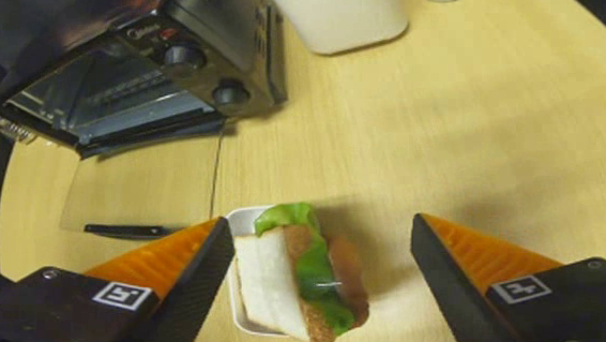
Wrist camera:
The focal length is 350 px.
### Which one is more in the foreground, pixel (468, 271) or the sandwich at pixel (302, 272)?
pixel (468, 271)

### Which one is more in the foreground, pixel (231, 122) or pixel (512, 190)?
pixel (512, 190)

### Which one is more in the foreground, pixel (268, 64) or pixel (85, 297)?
pixel (85, 297)

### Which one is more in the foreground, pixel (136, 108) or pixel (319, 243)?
pixel (319, 243)

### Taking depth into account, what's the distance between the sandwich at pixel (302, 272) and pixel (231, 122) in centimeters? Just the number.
26.6

